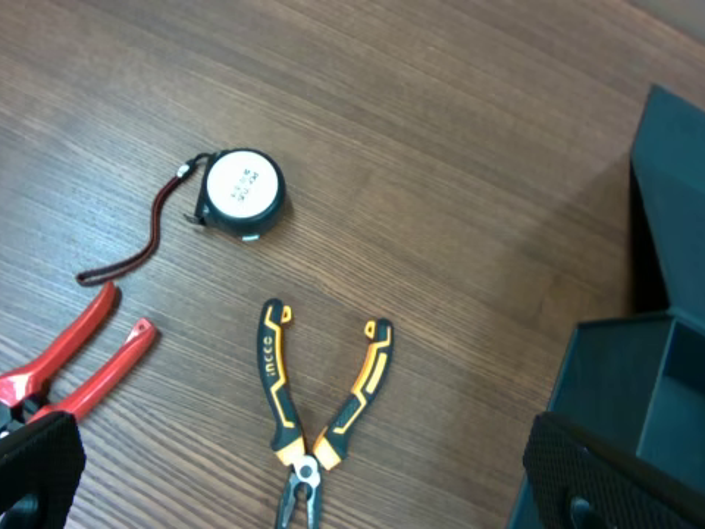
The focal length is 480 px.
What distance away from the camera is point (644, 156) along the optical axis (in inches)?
17.00

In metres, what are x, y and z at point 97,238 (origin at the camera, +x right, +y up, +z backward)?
(-0.169, 0.017, -0.302)

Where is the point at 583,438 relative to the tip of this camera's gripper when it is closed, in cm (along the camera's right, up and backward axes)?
(4.8, 0.5, 1.2)

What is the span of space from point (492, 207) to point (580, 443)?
0.32 metres

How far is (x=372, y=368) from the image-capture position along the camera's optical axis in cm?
31.2

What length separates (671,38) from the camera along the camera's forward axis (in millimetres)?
471

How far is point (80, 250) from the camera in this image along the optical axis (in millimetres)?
297

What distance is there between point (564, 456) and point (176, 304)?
26.9 cm

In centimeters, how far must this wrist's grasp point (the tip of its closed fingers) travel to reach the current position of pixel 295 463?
21.8

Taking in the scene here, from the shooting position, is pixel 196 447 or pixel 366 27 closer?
pixel 196 447

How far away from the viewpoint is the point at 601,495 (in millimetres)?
77

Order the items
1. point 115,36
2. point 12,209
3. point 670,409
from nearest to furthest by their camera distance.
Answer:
point 12,209
point 115,36
point 670,409

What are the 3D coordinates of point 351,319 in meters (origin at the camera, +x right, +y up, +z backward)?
(-0.001, -0.039, -0.335)

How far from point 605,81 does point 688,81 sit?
8.8 cm

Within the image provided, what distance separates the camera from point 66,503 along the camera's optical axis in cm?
8.6

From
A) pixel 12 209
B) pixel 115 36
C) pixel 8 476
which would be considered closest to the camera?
pixel 8 476

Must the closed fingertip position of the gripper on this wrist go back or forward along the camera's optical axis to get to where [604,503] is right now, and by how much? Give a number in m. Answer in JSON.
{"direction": "back", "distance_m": 0.019}

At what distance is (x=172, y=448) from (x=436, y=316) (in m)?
0.20

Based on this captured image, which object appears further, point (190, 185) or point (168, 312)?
point (190, 185)

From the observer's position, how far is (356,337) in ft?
1.09

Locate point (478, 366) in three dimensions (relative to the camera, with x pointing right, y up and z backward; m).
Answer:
(0.089, -0.074, -0.353)

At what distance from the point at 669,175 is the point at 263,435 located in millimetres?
398

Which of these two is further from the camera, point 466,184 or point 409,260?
point 466,184

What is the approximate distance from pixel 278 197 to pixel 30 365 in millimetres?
180

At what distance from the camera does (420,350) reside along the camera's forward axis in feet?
1.13

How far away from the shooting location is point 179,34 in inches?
13.63

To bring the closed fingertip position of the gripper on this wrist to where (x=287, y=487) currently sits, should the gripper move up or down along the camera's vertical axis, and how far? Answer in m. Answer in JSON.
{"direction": "down", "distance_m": 0.103}
